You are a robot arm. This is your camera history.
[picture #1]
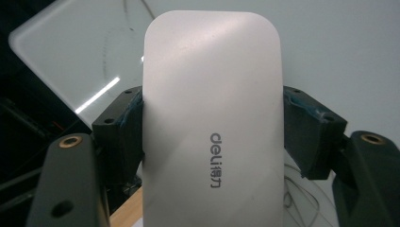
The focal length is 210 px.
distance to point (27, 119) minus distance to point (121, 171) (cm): 139.6
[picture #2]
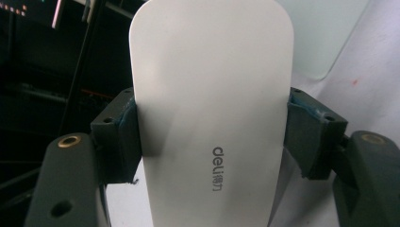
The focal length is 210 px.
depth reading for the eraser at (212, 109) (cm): 8.8
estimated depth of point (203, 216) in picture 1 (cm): 9.5
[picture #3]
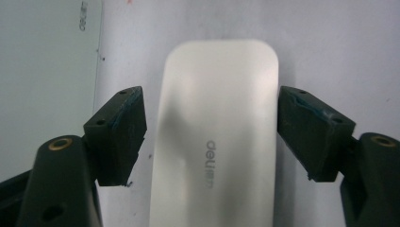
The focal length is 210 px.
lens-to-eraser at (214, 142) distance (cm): 9.5
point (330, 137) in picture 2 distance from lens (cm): 6.9
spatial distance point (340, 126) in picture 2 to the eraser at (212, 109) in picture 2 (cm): 4.6
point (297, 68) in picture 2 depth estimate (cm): 11.7
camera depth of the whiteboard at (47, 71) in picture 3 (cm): 13.0
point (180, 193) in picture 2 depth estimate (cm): 10.0
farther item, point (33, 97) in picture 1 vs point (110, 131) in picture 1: point (33, 97) in picture 1
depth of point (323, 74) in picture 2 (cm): 10.7
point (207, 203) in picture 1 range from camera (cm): 9.5
